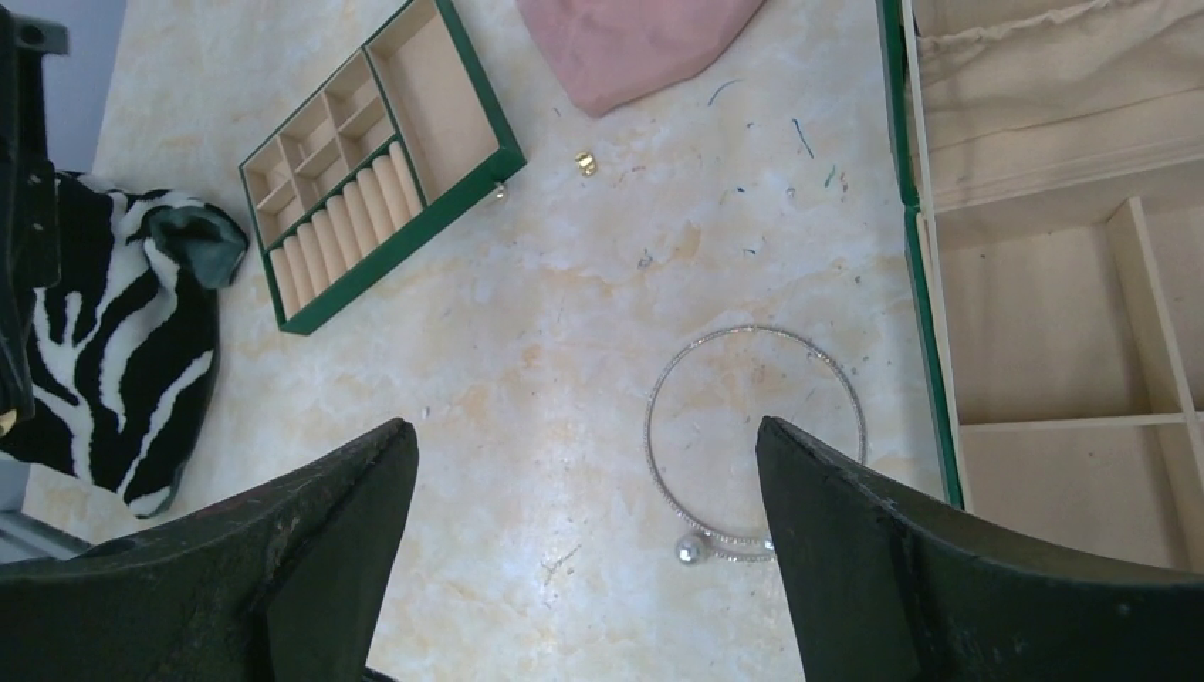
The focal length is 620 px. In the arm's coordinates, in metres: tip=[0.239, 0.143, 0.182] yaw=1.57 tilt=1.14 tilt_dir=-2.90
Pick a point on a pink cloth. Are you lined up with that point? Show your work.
Pink cloth: pixel (621, 46)
Going straight down, the gripper lands at: (752, 455)
Error right in the picture: about -0.057 m
Error up in the picture: about 0.229 m
Picture right, in the arm's axes = (cos(yaw), sin(yaw)) = (cos(1.57), sin(1.57)) = (0.001, 1.000)
Picture up, in the arm's axes = (-sin(yaw), cos(yaw)) = (-1.000, 0.001)
Move = error right * picture right + error up * picture up = -0.057 * (0.001, 1.000) + 0.229 * (-1.000, 0.001) = (-0.229, -0.057) m
Goal = tip + move = (0.239, 0.143) + (-0.229, -0.057) = (0.010, 0.086) m
Distance to move = sqrt((-0.229)^2 + (-0.057)^2) = 0.236 m
Lined up (within 0.02 m)? 0.236 >= 0.02, so no
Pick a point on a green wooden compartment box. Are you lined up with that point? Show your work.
Green wooden compartment box: pixel (391, 152)
Going straight down, the gripper lands at: (752, 455)
Error right in the picture: about -0.225 m
Error up in the picture: about 0.202 m
Picture right, in the arm's axes = (cos(yaw), sin(yaw)) = (cos(1.57), sin(1.57)) = (0.001, 1.000)
Picture up, in the arm's axes = (-sin(yaw), cos(yaw)) = (-1.000, 0.001)
Move = error right * picture right + error up * picture up = -0.225 * (0.001, 1.000) + 0.202 * (-1.000, 0.001) = (-0.202, -0.225) m
Goal = tip + move = (0.239, 0.143) + (-0.202, -0.225) = (0.037, -0.082) m
Distance to move = sqrt((-0.202)^2 + (-0.225)^2) = 0.302 m
Lined up (within 0.02 m)? 0.302 >= 0.02, so no
